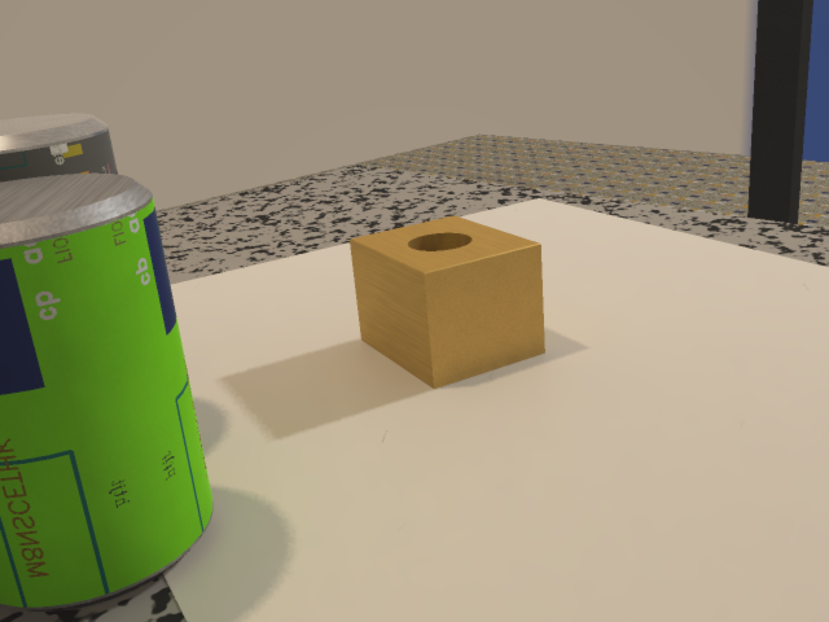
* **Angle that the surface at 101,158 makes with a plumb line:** 0°
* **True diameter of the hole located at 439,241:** 1.1 in
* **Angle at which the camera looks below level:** 20°
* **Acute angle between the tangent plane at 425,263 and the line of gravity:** 90°
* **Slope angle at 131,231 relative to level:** 90°
